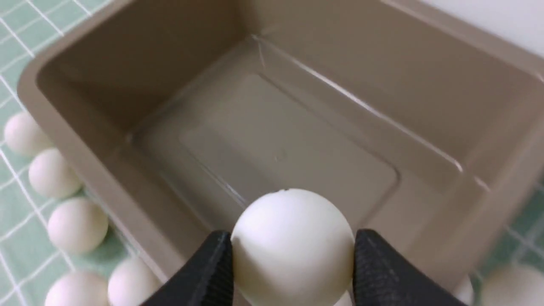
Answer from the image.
Which is the more distant of pixel (530, 110) and pixel (463, 131)?
A. pixel (530, 110)
B. pixel (463, 131)
Answer: B
Please report the distance between the lens and pixel (85, 76).
A. 15.0 cm
B. 67.8 cm
C. 31.9 cm
Answer: C
How far is pixel (387, 223) to pixel (99, 226)?
A. 36.2 cm
B. 21.7 cm
Answer: B
If I'm looking through this camera, how far away is pixel (387, 223)?
A. 61.5 cm
B. 28.7 cm
Answer: B
how far away is pixel (99, 226) from the camera in this shot
A. 18.9 cm
B. 29.4 cm
C. 12.2 cm
D. 45.7 cm
Answer: B
In three-dimensional space, how far apart are pixel (530, 110) and pixel (171, 189)?
A. 26.1 cm
B. 47.9 cm
Answer: A
Guess how far pixel (79, 261) is from the lens.
A. 48.8 cm
B. 79.4 cm
C. 18.5 cm
D. 30.1 cm
Answer: D
23 cm: is pixel (171, 189) farther than that from the camera?
A. No
B. Yes
Answer: B
